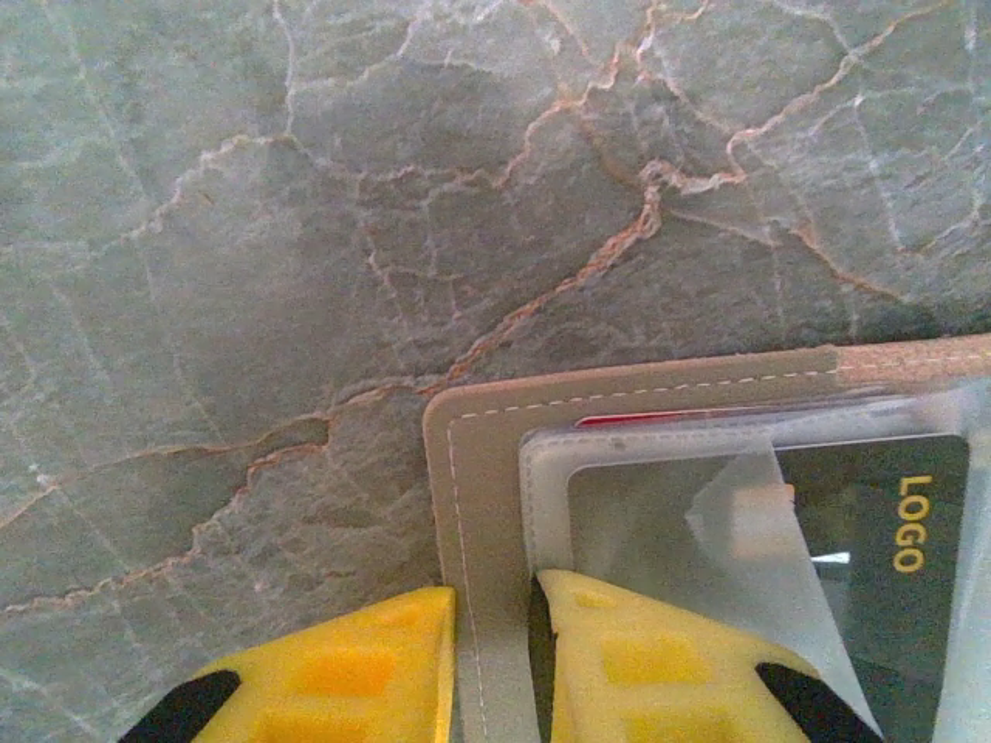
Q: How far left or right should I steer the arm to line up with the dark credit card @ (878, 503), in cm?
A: 5.4 cm to the right
